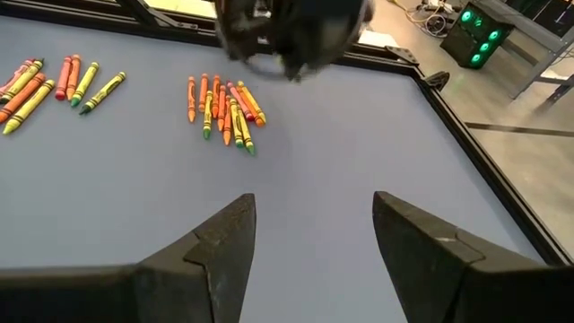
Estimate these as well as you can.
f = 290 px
Question: Drawing a vertical divider line midway between the yellow-green crayon at pixel (118,79) and the red crayon at pixel (29,61), which side of it is the red crayon at pixel (29,61) on, left or right?
Answer: left

Question: Nudging the yellow-green crayon at pixel (118,79) sideways with fingers on its left side in the camera's view: away from the gripper or toward the gripper?
Answer: toward the gripper

Question: To drag the orange crayon at pixel (37,81) toward the middle of the image, which side of it do you hold, left or right?
Answer: right

Question: Swinging the camera left or right would put the red crayon at pixel (29,61) closer to the centre of view. Which is it?
Answer: left

